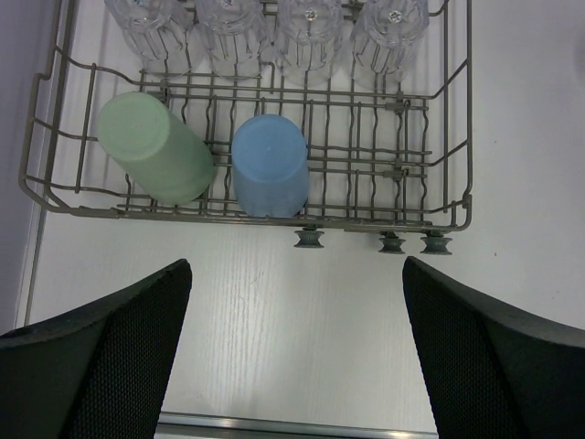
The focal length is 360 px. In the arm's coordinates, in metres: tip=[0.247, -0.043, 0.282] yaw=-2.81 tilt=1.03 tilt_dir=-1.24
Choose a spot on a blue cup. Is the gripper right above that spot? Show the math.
Blue cup: at (270, 165)
Going straight down, the gripper lands at: (294, 271)
Error right in the picture ~ -0.019 m
Error up in the picture ~ 0.083 m
Picture right, in the arm's axes = (cos(yaw), sin(yaw)) = (cos(-2.81), sin(-2.81)) = (-0.946, -0.326)
Picture up, in the arm's axes = (-sin(yaw), cos(yaw)) = (0.326, -0.946)
Move = error right * picture right + error up * picture up = -0.019 * (-0.946, -0.326) + 0.083 * (0.326, -0.946) = (0.045, -0.072) m
Target = tip + move = (0.247, -0.043) + (0.045, -0.072) = (0.292, -0.115) m
Distance to move = sqrt(0.045**2 + (-0.072)**2) = 0.085 m
Lined up (within 0.02 m)? 0.085 >= 0.02, so no
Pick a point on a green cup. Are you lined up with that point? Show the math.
Green cup: at (155, 146)
Going straight down, the gripper lands at: (294, 271)
Error right in the picture ~ -0.111 m
Error up in the picture ~ 0.098 m
Picture right, in the arm's axes = (cos(yaw), sin(yaw)) = (cos(-2.81), sin(-2.81)) = (-0.946, -0.326)
Picture up, in the arm's axes = (-sin(yaw), cos(yaw)) = (0.326, -0.946)
Move = error right * picture right + error up * picture up = -0.111 * (-0.946, -0.326) + 0.098 * (0.326, -0.946) = (0.137, -0.057) m
Target = tip + move = (0.247, -0.043) + (0.137, -0.057) = (0.384, -0.100) m
Distance to move = sqrt(0.137**2 + (-0.057)**2) = 0.148 m
Lined up (within 0.02 m)? 0.148 >= 0.02, so no
